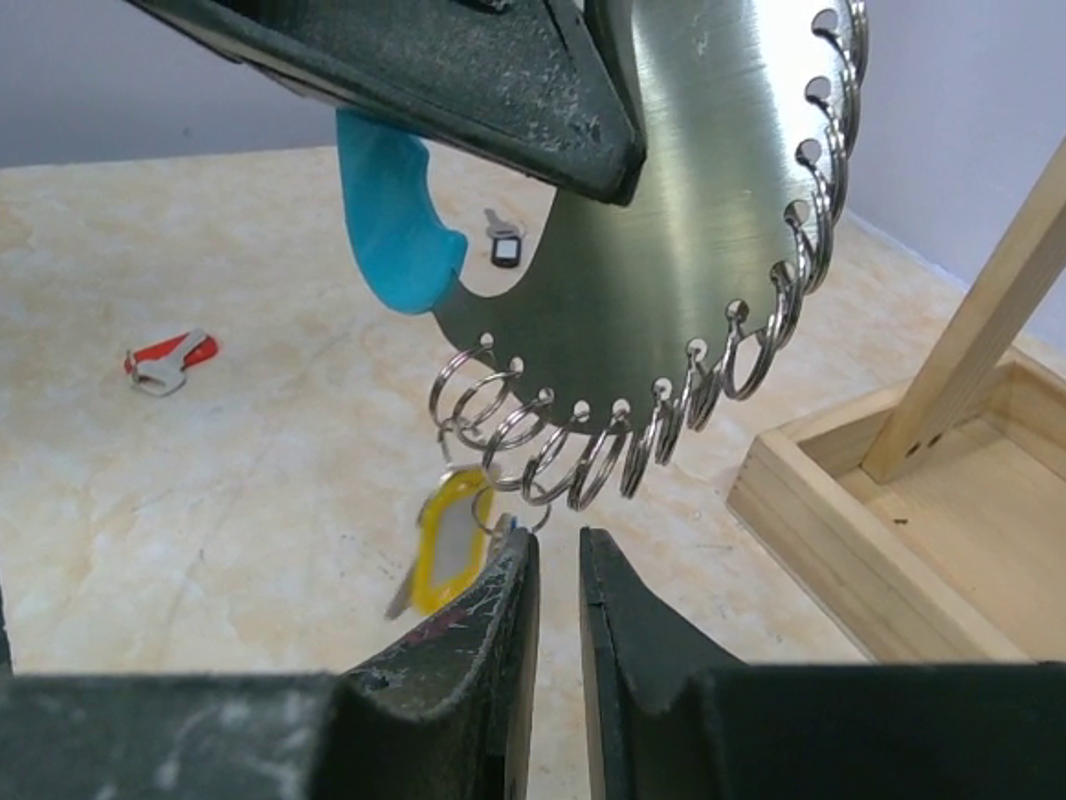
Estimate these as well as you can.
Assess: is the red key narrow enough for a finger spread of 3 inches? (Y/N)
Y
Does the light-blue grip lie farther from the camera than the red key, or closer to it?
closer
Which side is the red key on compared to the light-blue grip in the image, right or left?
left
